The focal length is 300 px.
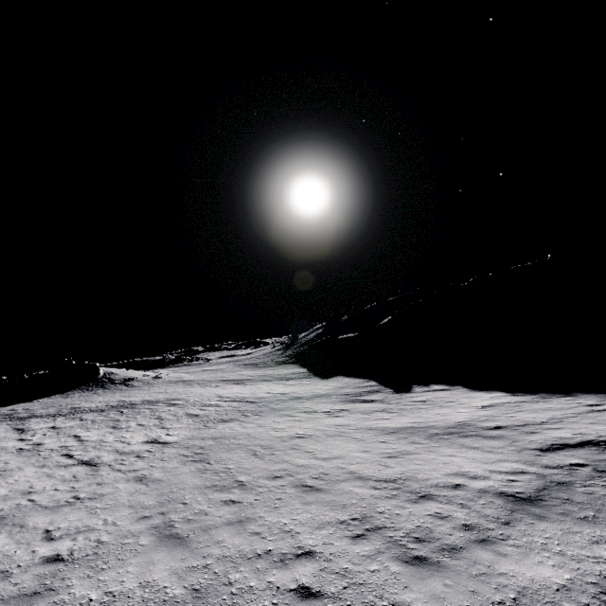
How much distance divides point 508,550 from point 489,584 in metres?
1.29

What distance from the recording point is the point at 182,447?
14.5 metres

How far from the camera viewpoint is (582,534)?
22.5 feet

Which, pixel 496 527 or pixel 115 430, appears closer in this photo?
pixel 496 527

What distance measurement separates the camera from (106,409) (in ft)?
82.4

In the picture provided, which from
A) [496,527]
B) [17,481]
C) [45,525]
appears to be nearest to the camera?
[496,527]

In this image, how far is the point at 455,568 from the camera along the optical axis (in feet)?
19.9

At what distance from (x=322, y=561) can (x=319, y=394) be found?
70.3 ft

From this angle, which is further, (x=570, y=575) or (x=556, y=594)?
(x=570, y=575)

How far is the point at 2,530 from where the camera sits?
26.5 feet

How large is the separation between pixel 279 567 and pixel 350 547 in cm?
164

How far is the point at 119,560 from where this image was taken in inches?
266

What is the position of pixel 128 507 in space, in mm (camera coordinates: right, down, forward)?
(-5198, 6100, 9016)

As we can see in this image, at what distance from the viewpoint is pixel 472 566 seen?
6.09m

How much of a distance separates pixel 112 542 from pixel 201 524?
81.4 inches

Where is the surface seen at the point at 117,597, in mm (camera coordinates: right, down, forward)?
(-3494, 5567, 5719)

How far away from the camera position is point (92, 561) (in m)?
6.77

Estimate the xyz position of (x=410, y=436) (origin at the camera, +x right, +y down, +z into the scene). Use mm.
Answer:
(5115, 6377, 14422)

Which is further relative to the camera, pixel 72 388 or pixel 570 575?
pixel 72 388

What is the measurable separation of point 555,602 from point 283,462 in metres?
8.62

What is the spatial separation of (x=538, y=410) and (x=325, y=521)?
564 inches

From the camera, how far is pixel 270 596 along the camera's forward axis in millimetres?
5625

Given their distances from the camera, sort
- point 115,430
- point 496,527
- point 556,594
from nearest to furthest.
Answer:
point 556,594
point 496,527
point 115,430
